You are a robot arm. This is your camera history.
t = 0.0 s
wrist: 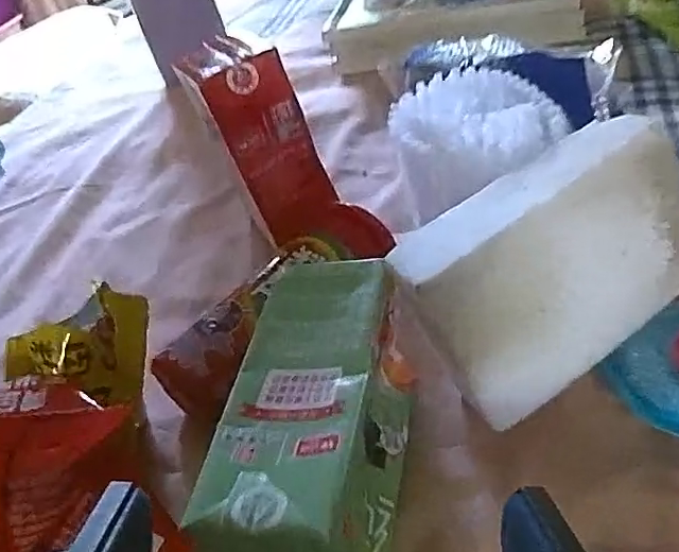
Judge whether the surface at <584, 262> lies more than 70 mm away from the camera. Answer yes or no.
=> Yes
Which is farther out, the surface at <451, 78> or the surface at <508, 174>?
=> surface at <451, 78>
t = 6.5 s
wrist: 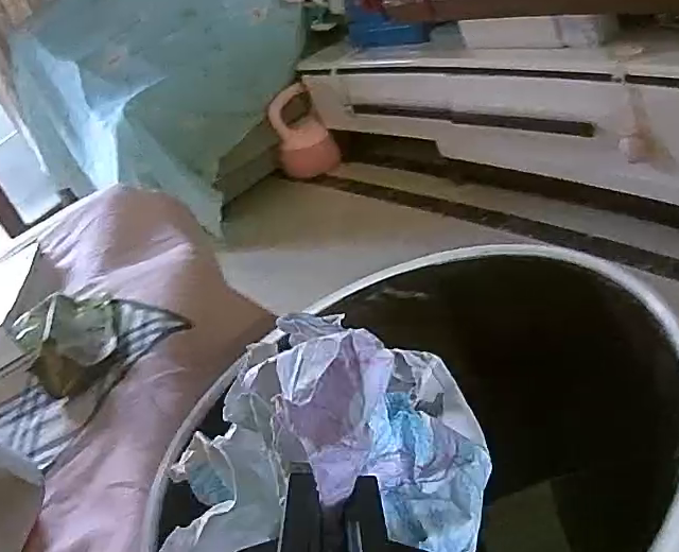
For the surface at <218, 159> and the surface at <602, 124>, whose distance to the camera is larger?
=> surface at <218, 159>
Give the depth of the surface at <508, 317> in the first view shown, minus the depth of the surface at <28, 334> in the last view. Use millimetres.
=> -267
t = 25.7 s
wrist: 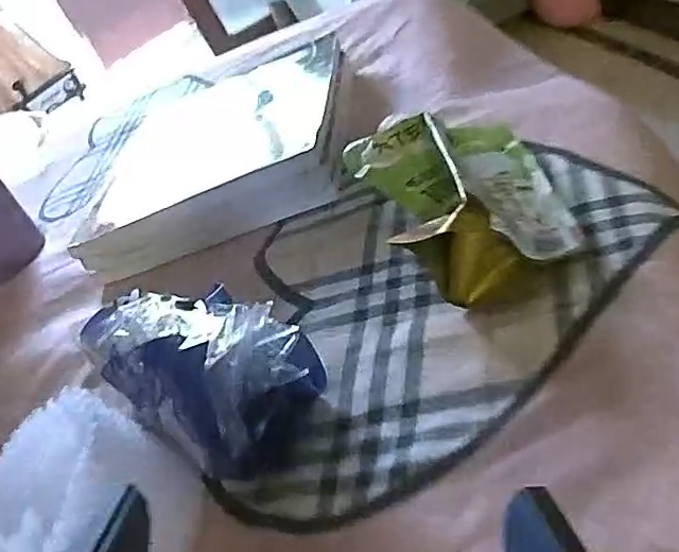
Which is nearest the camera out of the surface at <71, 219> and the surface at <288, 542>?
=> surface at <288, 542>
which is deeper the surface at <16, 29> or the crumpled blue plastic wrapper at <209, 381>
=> surface at <16, 29>
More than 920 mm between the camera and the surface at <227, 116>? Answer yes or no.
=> No
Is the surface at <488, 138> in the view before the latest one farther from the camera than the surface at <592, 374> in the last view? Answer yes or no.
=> Yes
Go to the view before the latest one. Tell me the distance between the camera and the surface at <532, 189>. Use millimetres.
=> 1277
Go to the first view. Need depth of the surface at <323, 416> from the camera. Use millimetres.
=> 130
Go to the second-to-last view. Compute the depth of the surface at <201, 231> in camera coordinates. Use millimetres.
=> 659
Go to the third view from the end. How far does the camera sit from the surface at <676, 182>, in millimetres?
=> 153
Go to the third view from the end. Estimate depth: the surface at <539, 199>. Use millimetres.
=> 144
